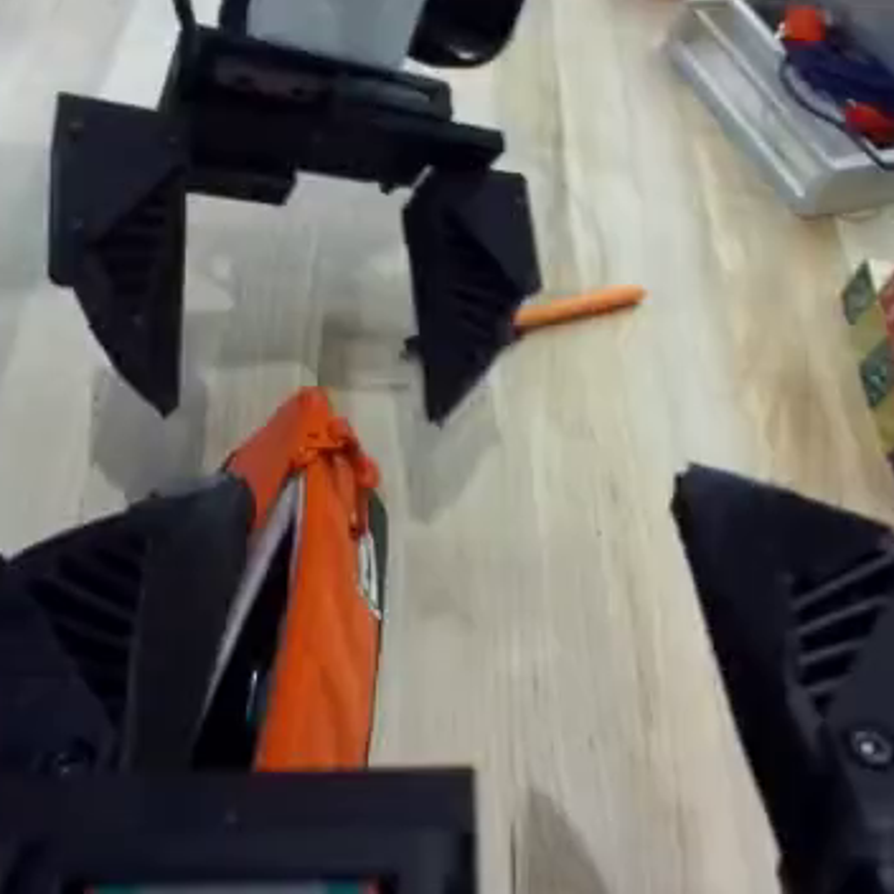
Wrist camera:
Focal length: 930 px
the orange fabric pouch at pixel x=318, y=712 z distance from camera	260 mm
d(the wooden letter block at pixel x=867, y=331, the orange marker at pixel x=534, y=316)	194 mm
